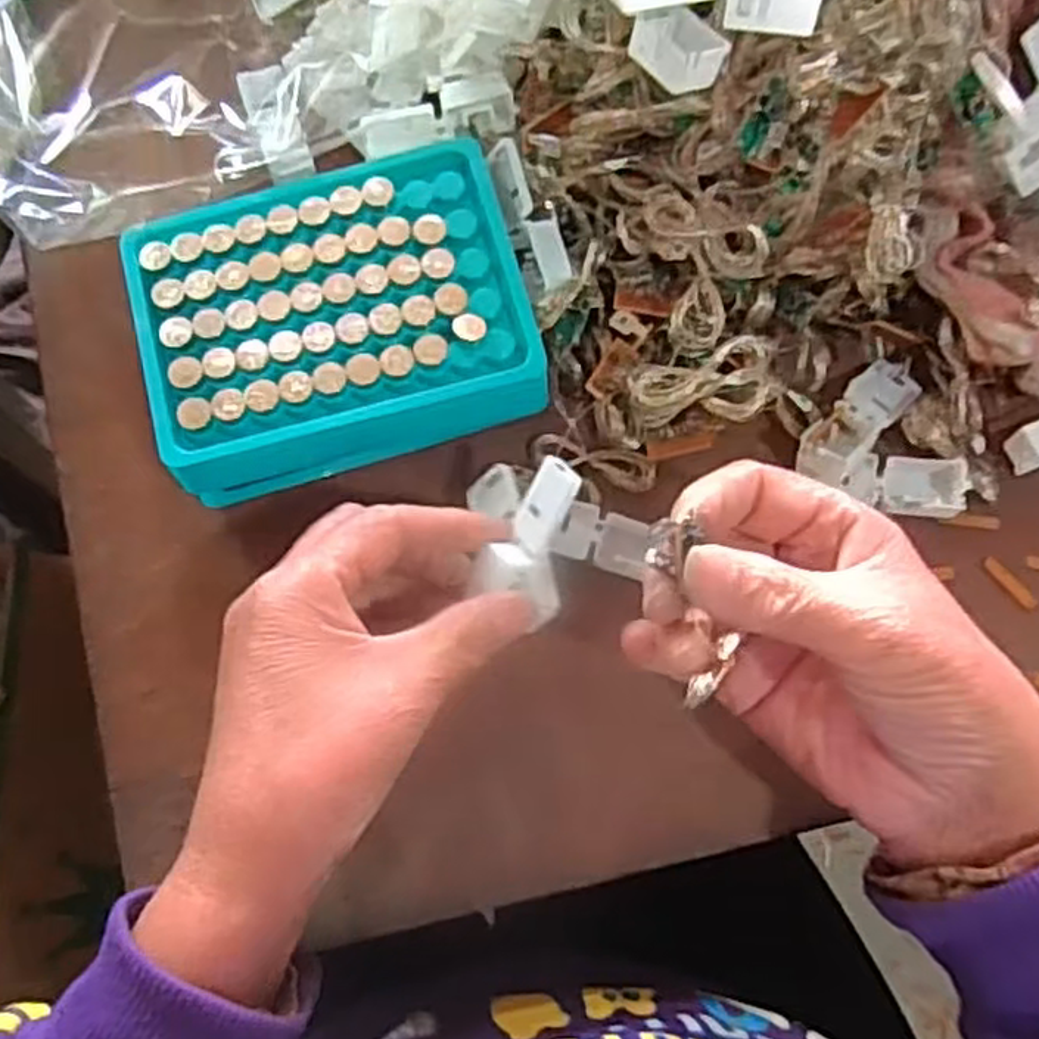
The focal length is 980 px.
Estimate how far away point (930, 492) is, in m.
0.34
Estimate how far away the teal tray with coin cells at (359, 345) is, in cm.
34.4
